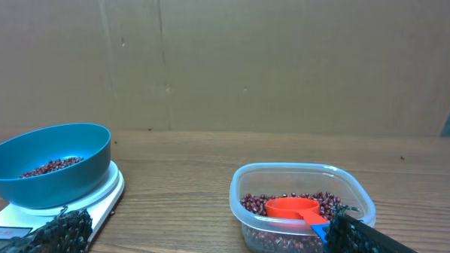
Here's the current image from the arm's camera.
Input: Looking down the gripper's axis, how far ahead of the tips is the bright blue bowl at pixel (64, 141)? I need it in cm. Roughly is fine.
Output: 31cm
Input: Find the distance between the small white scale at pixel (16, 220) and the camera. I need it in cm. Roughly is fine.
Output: 33cm
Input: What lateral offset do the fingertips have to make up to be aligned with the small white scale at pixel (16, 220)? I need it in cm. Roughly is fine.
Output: Left: 27cm
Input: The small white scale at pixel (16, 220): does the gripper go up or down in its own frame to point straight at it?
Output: Down
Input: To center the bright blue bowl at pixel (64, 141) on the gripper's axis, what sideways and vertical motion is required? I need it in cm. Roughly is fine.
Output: Left: 26cm / down: 12cm
